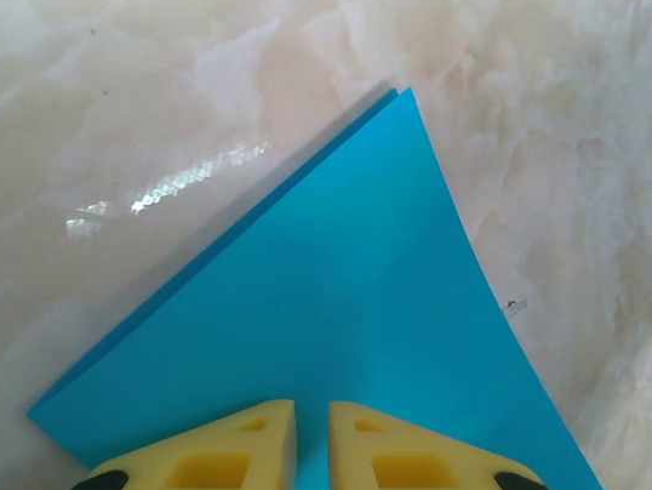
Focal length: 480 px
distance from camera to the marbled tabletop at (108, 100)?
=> About 7.2 cm
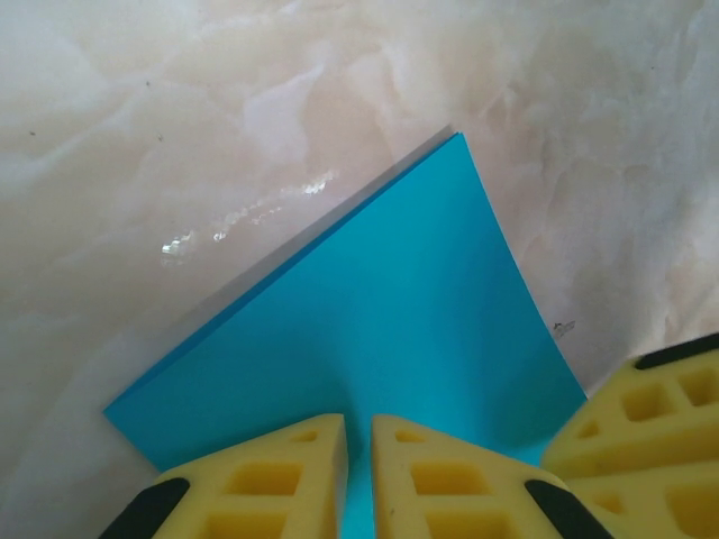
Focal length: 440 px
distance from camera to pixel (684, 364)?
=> About 9.7 cm
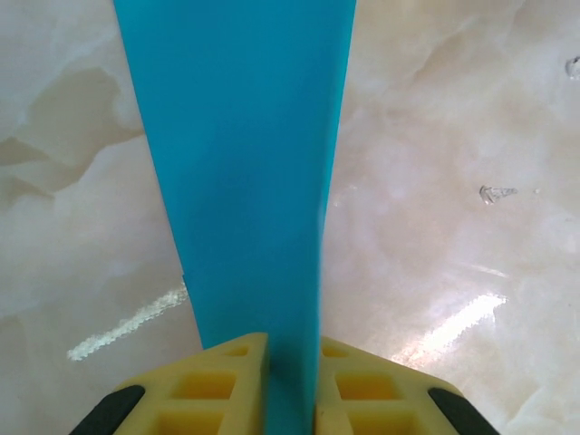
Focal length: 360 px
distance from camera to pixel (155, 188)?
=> About 10.0 cm
